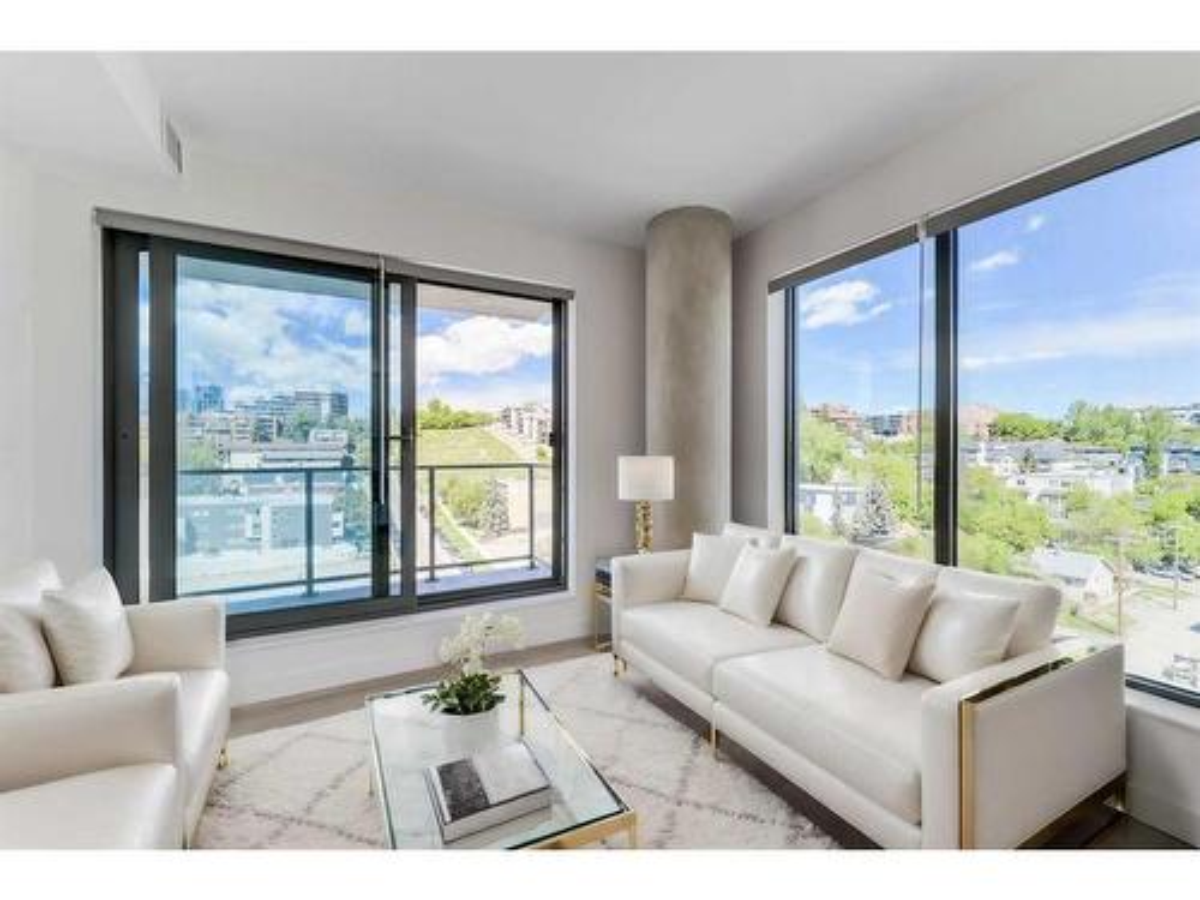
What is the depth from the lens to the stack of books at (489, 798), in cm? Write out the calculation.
Edges: (436, 817), (546, 775)
Real size across the line of sight ≈ 30.9 cm
Size in pixels = √((546 − 436)² + (817 − 775)²) = 118 px
Focal length ≈ 570 px
Depth = focal length × real size ÷ size in pixels = 570 × 30.9 ÷ 118 = 149.3 cm
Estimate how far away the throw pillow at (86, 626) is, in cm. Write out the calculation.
Edges: (77, 580), (113, 680)
Real size across the line of sight ≈ 32.8 cm
Size in pixels = √((113 − 77)² + (680 − 580)²) = 106 px
Depth = focal length × real size ÷ size in pixels = 570 × 32.8 ÷ 106 = 176.4 cm
